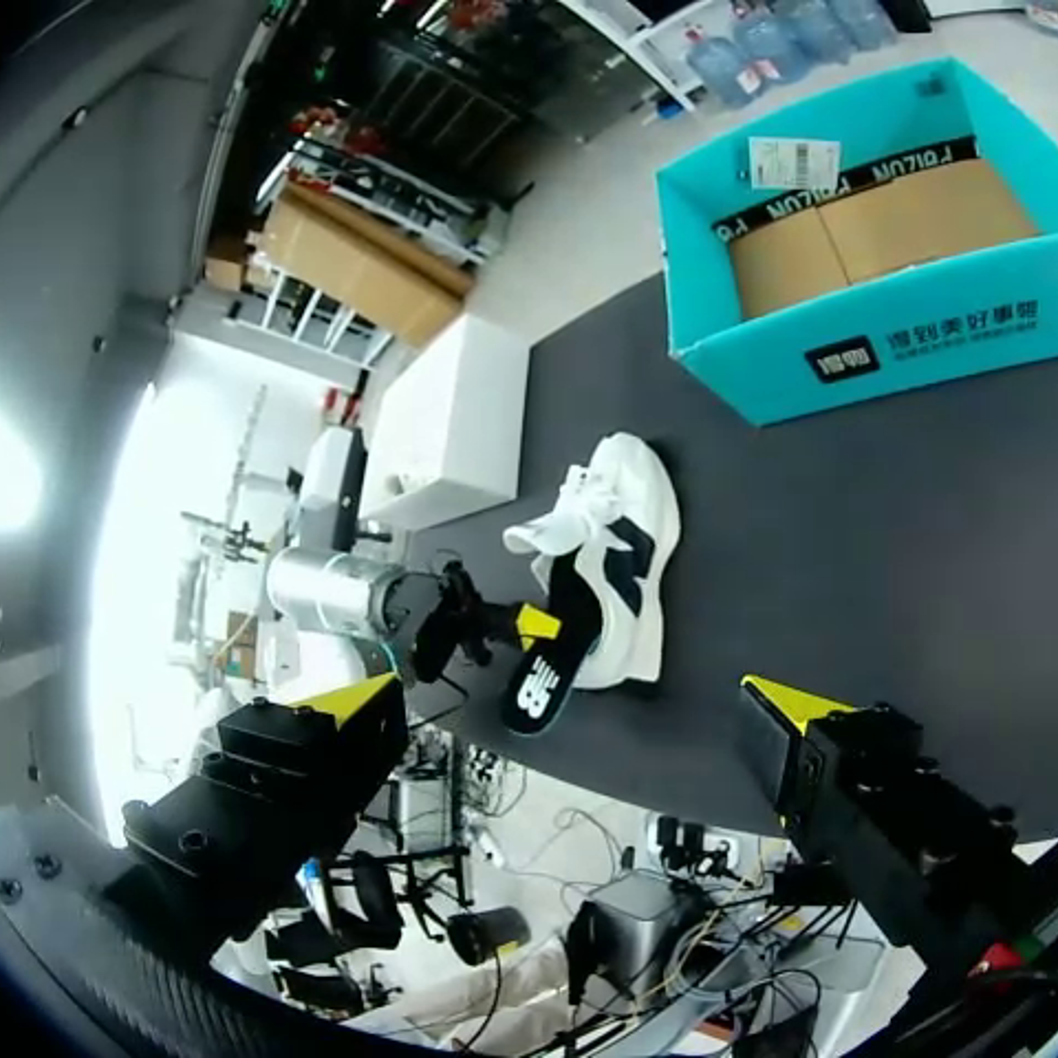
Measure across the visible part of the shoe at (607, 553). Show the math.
Physical size ≈ 22.6 cm
Edge pixels: (568, 473), (660, 659)
Apparent size = √((660 − 568)² + (659 − 473)²) = 208 px
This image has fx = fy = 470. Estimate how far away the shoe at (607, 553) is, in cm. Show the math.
Depth = focal length × physical size ÷ apparent size = 470 × 22.6 ÷ 208 = 51.1 cm
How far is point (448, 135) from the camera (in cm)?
346.3
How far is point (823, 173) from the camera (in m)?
0.366
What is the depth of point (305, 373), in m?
4.432
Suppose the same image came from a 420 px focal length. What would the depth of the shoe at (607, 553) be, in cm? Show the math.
Depth = focal length × physical size ÷ apparent size = 420 × 22.6 ÷ 208 = 45.6 cm
